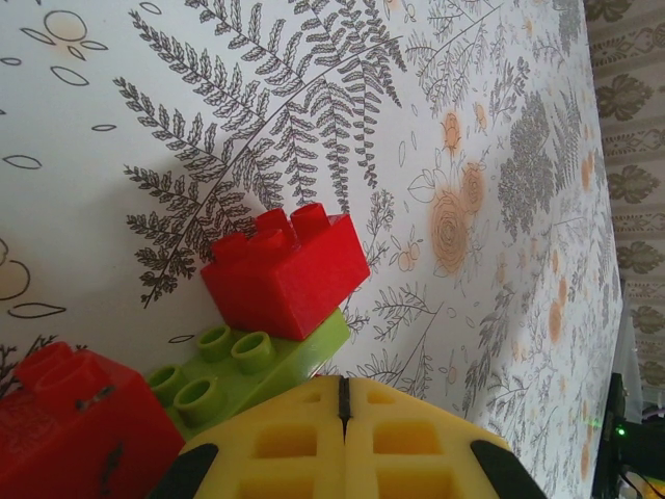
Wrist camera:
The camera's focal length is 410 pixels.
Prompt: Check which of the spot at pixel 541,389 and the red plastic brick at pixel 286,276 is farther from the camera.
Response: The spot at pixel 541,389

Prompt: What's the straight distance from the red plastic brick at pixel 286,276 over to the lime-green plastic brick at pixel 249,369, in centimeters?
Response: 2.2 centimeters

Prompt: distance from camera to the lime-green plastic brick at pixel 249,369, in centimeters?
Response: 8.9 centimeters

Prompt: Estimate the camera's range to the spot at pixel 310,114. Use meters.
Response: 0.144 meters

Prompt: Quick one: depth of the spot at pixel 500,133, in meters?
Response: 0.282 meters

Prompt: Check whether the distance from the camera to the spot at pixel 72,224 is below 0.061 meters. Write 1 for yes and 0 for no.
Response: 0

